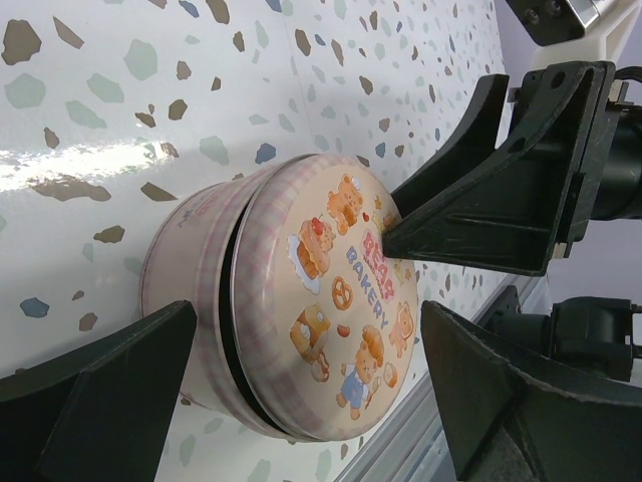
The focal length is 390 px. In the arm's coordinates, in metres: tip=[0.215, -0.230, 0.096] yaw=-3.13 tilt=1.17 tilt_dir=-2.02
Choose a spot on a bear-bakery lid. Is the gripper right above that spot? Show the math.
Bear-bakery lid: at (324, 308)
Going straight down, the gripper lands at: (298, 308)
Gap right in the image ≈ 0.016 m
Gap up in the image ≈ 0.000 m
Image right, in the arm's axes = (cos(yaw), sin(yaw)) = (cos(-3.13), sin(-3.13)) = (-1.000, -0.012)
Image up, in the arm's axes = (-sin(yaw), cos(yaw)) = (0.012, -1.000)
Move = gap right × image right + gap up × image up = 0.016 × (-1.000, -0.012) + 0.000 × (0.012, -1.000) = (-0.016, 0.000) m
Target = tip + move = (0.215, -0.230) + (-0.016, 0.000) = (0.199, -0.230) m
Length of the move = √((-0.016)² + 0.000²) = 0.016 m
Lined up (within 0.02 m)? 0.016 < 0.02, so yes
